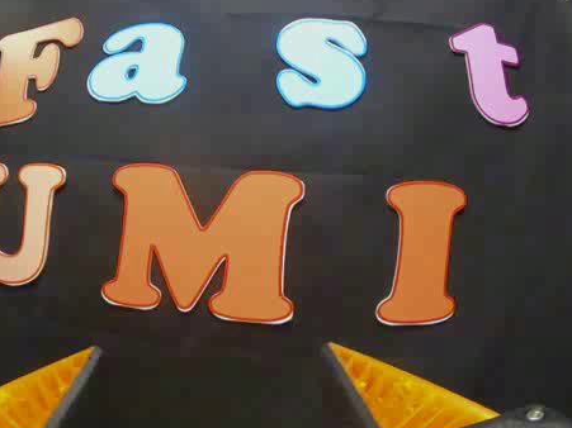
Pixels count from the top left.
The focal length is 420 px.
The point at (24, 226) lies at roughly 775 millimetres from the camera.
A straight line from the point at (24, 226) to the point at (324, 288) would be 647 millimetres long.
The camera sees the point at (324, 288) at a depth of 786 millimetres.
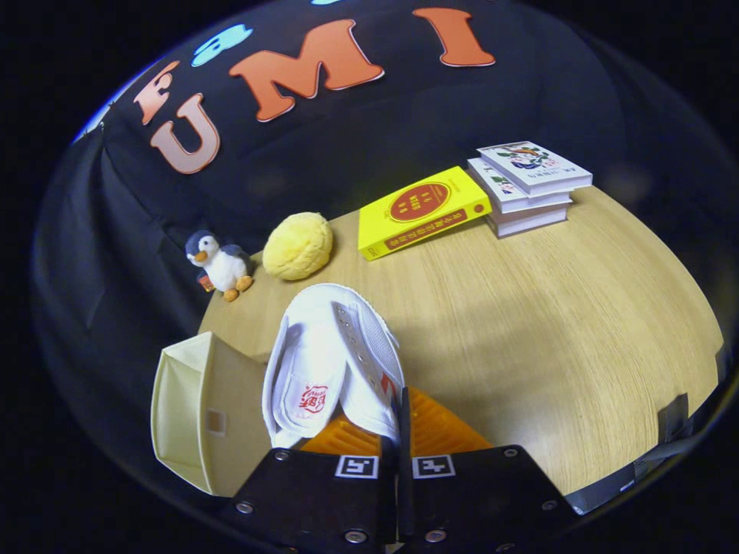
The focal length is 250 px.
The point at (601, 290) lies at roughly 244 millimetres from the camera.
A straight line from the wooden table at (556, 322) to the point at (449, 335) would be 150 millimetres long.
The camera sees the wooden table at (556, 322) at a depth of 256 millimetres.
